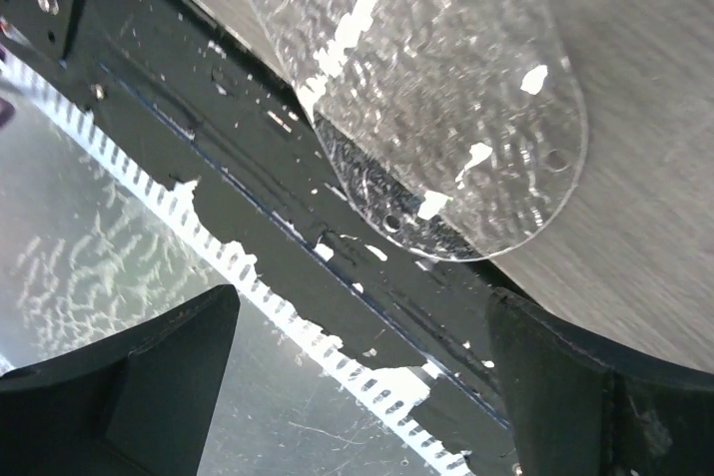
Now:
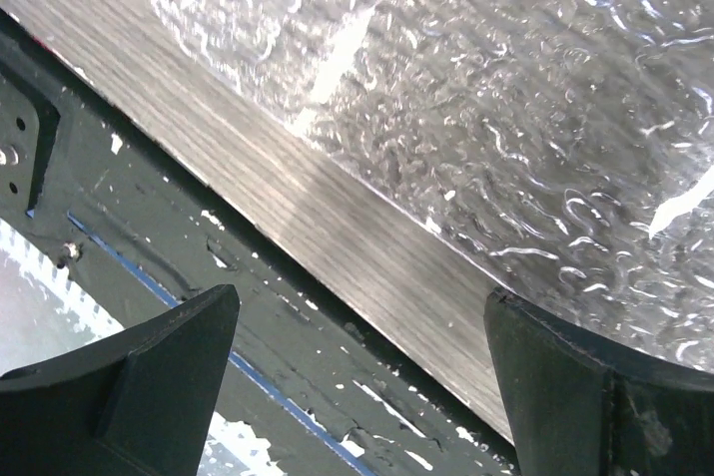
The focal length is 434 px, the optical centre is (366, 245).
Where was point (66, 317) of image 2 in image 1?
[88, 166]
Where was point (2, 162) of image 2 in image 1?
[45, 8]
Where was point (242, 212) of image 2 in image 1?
[241, 40]
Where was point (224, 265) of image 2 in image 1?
[224, 92]
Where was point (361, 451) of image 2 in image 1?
[330, 253]
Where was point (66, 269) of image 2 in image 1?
[91, 114]
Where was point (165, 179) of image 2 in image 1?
[179, 17]
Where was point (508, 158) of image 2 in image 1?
out of view
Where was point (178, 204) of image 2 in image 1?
[189, 39]
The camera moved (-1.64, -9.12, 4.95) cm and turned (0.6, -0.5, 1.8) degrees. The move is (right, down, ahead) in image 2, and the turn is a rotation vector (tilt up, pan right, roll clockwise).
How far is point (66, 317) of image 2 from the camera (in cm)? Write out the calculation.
Match in image 1: (88, 166)
Lens distortion: small
With the camera's turn undone = (88, 166) rotated by (-0.6, 0.5, -1.8) degrees = (92, 180)
Parallax in y = 180 - 317 = -137 px
Pixels from centre = 180 - 245 = -65 px
Depth = (focal length * move down - pixels from centre * move ahead) / parallax = (434 * (-9.12) - (-65) * 4.95) / (-137) = (-3958.08 - (-321.75)) / (-137) = -3636.33 / (-137) = 26.5 cm
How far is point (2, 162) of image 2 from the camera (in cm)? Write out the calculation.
Match in image 1: (45, 8)
Lens distortion: small
With the camera's turn undone = (45, 8) rotated by (-0.6, 0.5, -1.8) degrees = (45, 25)
Parallax in y = 25 - 162 = -137 px
Pixels from centre = 25 - 245 = -220 px
Depth = (focal length * move down - pixels from centre * move ahead) / parallax = (434 * (-9.12) - (-220) * 4.95) / (-137) = (-3958.08 - (-1089)) / (-137) = -2869.08 / (-137) = 20.9 cm
